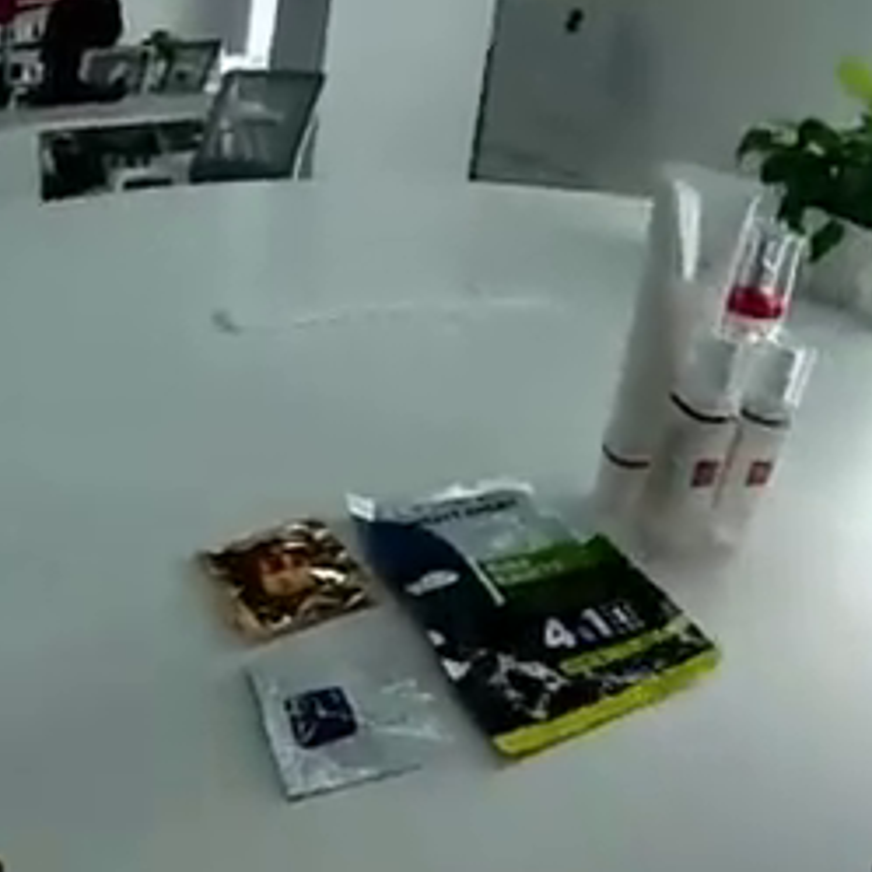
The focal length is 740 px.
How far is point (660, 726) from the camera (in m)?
0.278
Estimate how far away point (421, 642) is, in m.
0.300
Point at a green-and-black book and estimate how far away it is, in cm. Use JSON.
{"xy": [541, 618], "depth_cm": 31.5}
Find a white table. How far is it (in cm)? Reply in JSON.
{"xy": [120, 646], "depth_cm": 27.3}
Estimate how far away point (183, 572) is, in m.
0.314
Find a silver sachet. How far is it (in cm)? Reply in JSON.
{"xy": [341, 719], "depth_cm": 26.3}
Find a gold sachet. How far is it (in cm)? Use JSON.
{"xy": [288, 576], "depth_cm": 32.0}
